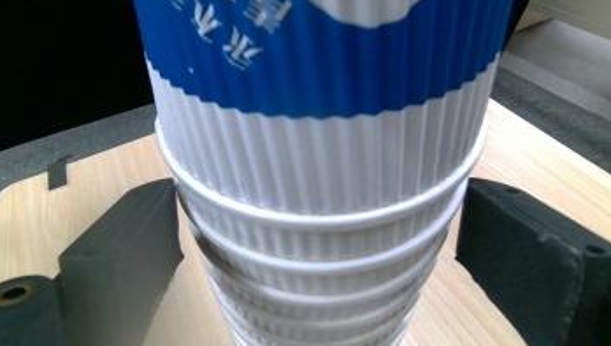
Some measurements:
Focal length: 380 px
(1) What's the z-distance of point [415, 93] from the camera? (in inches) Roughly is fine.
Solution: 2 in
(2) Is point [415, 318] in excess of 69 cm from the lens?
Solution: nope
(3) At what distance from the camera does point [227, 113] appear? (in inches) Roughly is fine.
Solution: 2 in
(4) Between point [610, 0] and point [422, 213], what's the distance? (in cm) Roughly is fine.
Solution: 183 cm
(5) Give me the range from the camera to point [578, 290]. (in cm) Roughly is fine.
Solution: 7 cm
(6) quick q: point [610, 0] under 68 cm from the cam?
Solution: nope
